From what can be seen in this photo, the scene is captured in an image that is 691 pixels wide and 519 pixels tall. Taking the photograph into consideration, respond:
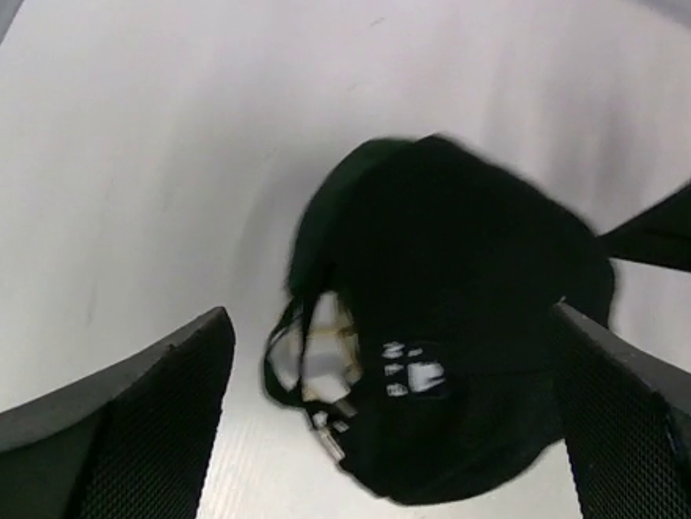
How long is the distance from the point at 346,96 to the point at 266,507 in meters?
0.33

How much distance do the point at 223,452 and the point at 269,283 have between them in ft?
0.41

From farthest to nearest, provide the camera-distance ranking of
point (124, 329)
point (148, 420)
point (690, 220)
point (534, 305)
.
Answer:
point (124, 329) → point (690, 220) → point (534, 305) → point (148, 420)

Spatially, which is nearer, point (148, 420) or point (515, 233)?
point (148, 420)

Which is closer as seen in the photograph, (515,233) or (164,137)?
(515,233)

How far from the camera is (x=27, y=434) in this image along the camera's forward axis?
78 mm

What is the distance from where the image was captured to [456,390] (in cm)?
25.9

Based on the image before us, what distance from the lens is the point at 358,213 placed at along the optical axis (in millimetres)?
292

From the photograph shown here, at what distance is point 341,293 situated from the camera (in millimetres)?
282

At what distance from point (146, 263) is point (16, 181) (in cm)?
10.3

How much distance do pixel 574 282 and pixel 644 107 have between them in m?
0.43

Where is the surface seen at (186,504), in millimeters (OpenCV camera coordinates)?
(-30, 46, 121)

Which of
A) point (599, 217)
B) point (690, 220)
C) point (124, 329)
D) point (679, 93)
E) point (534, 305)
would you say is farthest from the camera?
point (679, 93)

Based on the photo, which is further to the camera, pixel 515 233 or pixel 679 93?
pixel 679 93

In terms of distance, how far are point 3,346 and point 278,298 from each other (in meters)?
0.18

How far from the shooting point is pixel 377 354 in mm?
265

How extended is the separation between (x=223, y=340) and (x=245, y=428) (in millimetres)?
328

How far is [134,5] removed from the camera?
0.48 meters

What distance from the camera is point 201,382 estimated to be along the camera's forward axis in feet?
0.42

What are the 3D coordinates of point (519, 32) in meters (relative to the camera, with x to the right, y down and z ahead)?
(0.171, -0.226, 0.588)

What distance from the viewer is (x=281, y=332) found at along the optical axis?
1.058 ft

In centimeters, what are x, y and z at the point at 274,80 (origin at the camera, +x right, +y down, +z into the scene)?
(-5.9, -14.8, 50.6)

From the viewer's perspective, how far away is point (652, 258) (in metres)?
0.40
